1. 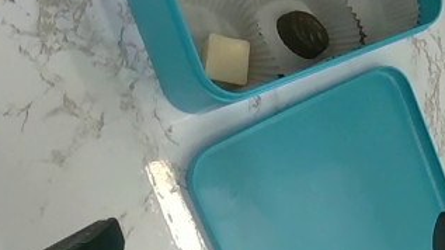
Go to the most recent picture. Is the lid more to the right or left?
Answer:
right
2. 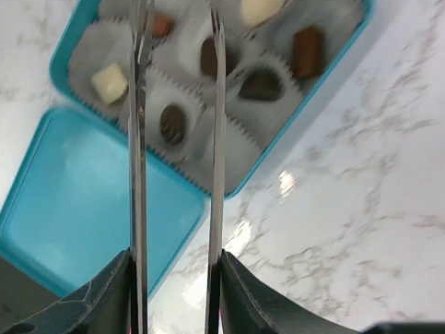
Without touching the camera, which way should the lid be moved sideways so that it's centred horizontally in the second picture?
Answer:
right
